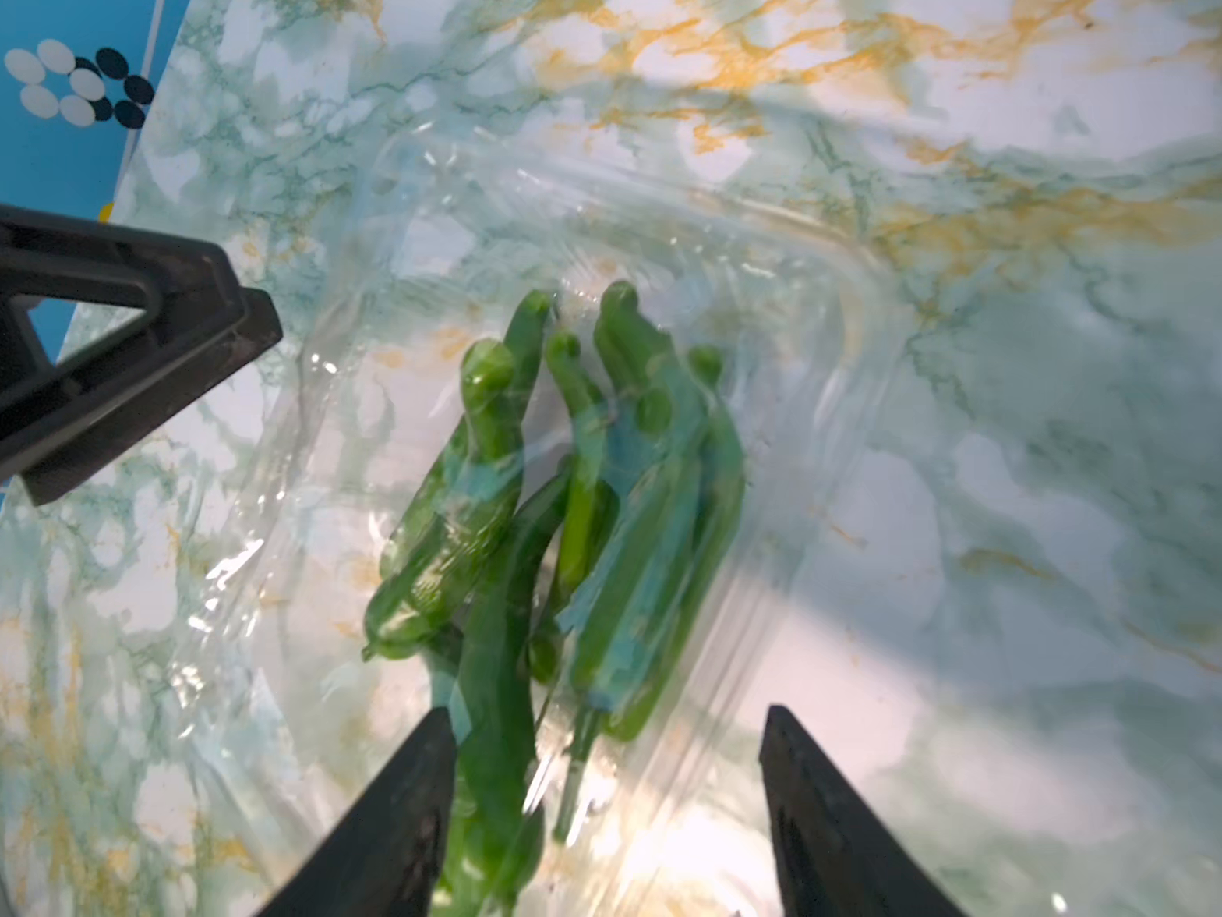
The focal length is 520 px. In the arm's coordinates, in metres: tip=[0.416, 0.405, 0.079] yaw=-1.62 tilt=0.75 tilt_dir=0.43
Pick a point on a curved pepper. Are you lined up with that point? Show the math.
Curved pepper: pixel (416, 600)
Going straight down, the gripper lands at: (680, 666)
Error right in the picture ≈ -0.063 m
Error up in the picture ≈ 0.018 m
Picture right, in the arm's axes = (cos(yaw), sin(yaw)) = (cos(-1.62), sin(-1.62)) = (-0.049, -0.999)
Picture up, in the arm's axes = (-sin(yaw), cos(yaw)) = (0.999, -0.049)
Move = error right * picture right + error up * picture up = -0.063 * (-0.049, -0.999) + 0.018 * (0.999, -0.049) = (0.021, 0.062) m
New position = tip + move = (0.416, 0.405) + (0.021, 0.062) = (0.437, 0.467) m
Length of the move = sqrt(0.021^2 + 0.062^2) = 0.065 m
Lined up (within 0.02 m)? 0.065 >= 0.02, so no
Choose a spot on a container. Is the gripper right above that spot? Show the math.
Container: pixel (478, 220)
Going straight down, the gripper lands at: (680, 666)
Error right in the picture ≈ -0.075 m
Error up in the picture ≈ 0.148 m
Picture right, in the arm's axes = (cos(yaw), sin(yaw)) = (cos(-1.62), sin(-1.62)) = (-0.049, -0.999)
Picture up, in the arm's axes = (-sin(yaw), cos(yaw)) = (0.999, -0.049)
Move = error right * picture right + error up * picture up = -0.075 * (-0.049, -0.999) + 0.148 * (0.999, -0.049) = (0.152, 0.068) m
New position = tip + move = (0.416, 0.405) + (0.152, 0.068) = (0.568, 0.473) m
Length of the move = sqrt(0.152^2 + 0.068^2) = 0.167 m
Lined up (within 0.02 m)? 0.167 >= 0.02, so no
